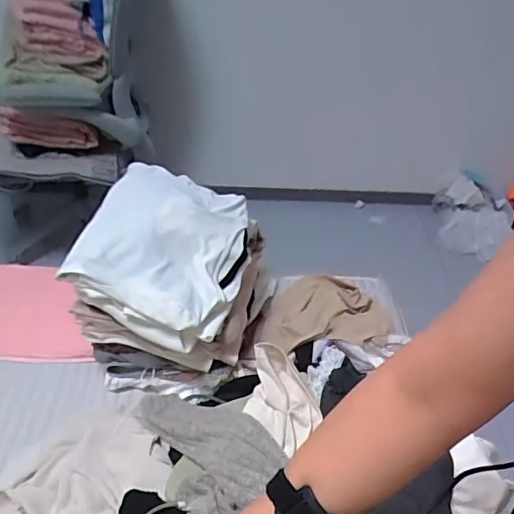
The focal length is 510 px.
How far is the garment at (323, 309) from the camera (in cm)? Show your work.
Edges: (253, 334), (392, 320)
True span ≈ 30.8 cm
Span in the image = sqrt((392 - 253)^2 + (334 - 320)^2) = 140 px
Distance = focal length * true span / span in the image = 510 * 30.8 / 140 = 112.2 cm
